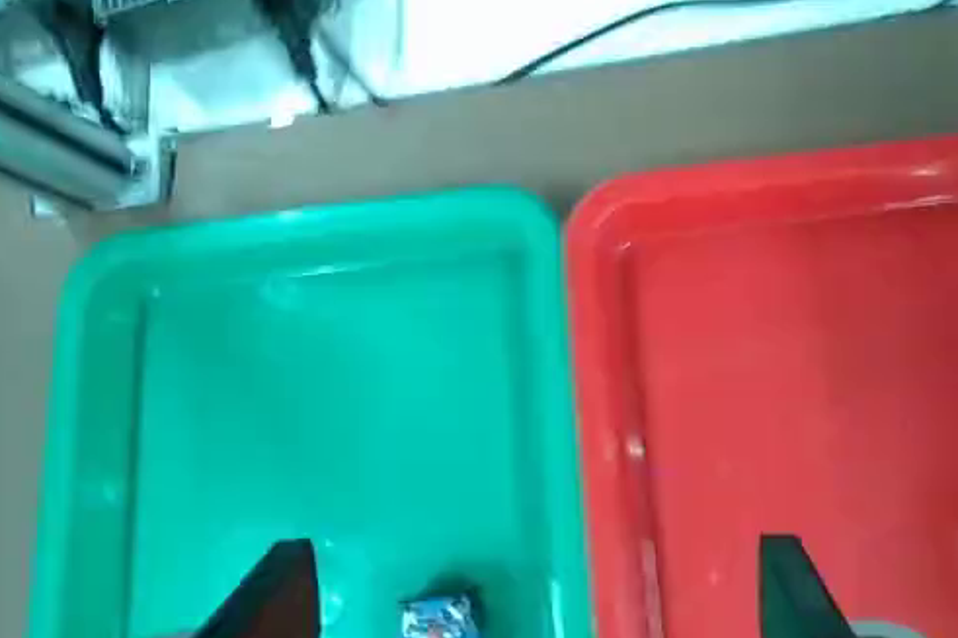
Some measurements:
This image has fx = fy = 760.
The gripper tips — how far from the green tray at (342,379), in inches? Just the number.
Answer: 10.3
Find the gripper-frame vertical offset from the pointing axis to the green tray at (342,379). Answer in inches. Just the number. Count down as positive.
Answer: 1.0
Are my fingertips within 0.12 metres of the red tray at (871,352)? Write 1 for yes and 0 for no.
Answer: 0
